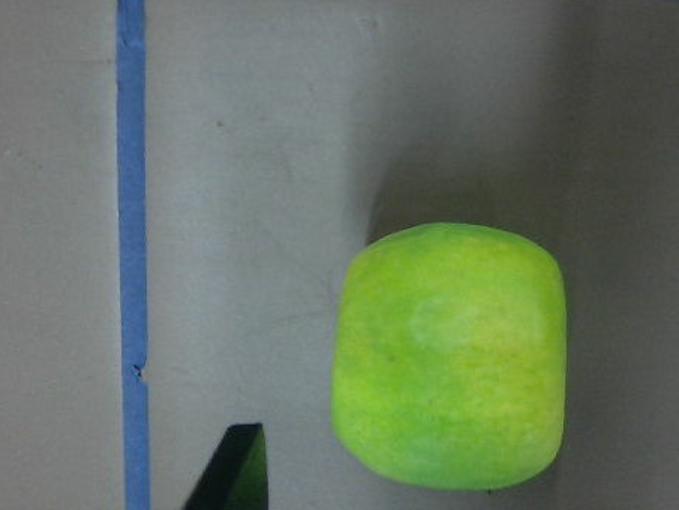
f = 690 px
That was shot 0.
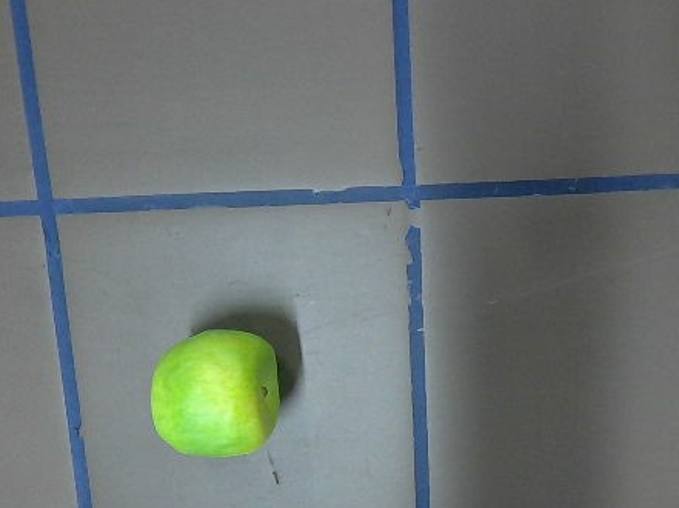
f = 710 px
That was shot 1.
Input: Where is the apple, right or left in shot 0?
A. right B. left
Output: A. right
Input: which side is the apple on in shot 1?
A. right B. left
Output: B. left
